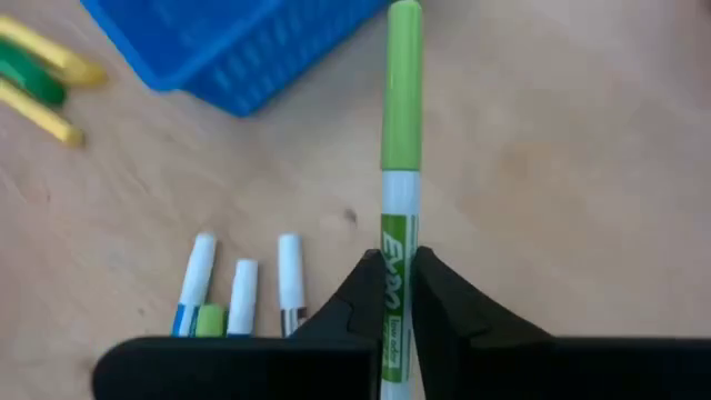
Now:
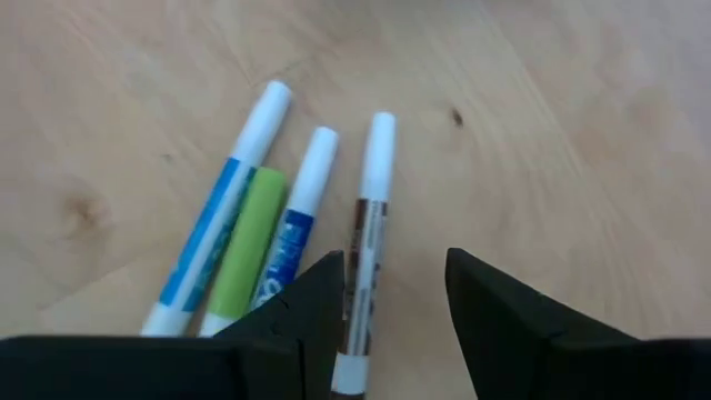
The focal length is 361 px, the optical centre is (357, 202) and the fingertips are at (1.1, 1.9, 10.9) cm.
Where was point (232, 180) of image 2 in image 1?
[183, 320]
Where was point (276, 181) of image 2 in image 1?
[215, 312]
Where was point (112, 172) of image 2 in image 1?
[105, 333]
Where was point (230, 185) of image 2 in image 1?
[182, 324]
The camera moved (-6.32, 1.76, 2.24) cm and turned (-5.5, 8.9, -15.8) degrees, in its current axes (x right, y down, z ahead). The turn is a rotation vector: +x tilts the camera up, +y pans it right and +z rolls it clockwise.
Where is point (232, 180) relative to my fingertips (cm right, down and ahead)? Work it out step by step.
Same point in image 1: (183, 320)
Lens distortion: small
With the camera's turn undone = (183, 320) rotated by (5.5, -8.9, 15.8) degrees = (89, 229)
Disparity in x = 89 - 232 = -143 px
Pixels from centre = 89 - 357 = -268 px
Depth = (focal length · move right - pixels from centre · move ahead) / disparity = (361 · (-6.32) - (-268) · 2.24) / (-143) = (-2281.52 - (-600.32)) / (-143) = -1681.2 / (-143) = 11.8 cm
Right of the camera = (x - centre x) · depth / focal length = (232 - 357) · 11.8 / 361 = -4.1 cm
Down from the camera = (y - centre y) · depth / focal length = (180 - 202) · 11.8 / 361 = -0.7 cm
Offset = (right, down, depth) - fingertips = (-4.1, -0.7, 11.8) - (1.1, 1.9, 10.9) = (-5.2, -2.6, 0.9) cm
Between the fingers? no
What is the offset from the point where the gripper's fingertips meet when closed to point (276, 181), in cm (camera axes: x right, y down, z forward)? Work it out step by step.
Same point in image 1: (215, 312)
Lens distortion: small
With the camera's turn undone = (215, 312) rotated by (5.5, -8.9, 15.8) degrees = (127, 230)
Disparity in x = 127 - 276 = -149 px
Pixels from centre = 127 - 357 = -230 px
Depth = (focal length · move right - pixels from centre · move ahead) / disparity = (361 · (-6.32) - (-230) · 2.24) / (-149) = (-2281.52 - (-515.2)) / (-149) = -1766.32 / (-149) = 11.9 cm
Right of the camera = (x - centre x) · depth / focal length = (276 - 357) · 11.9 / 361 = -2.7 cm
Down from the camera = (y - centre y) · depth / focal length = (181 - 202) · 11.9 / 361 = -0.7 cm
Offset = (right, down, depth) - fingertips = (-2.7, -0.7, 11.9) - (1.1, 1.9, 10.9) = (-3.8, -2.6, 1.0) cm
Between the fingers? no
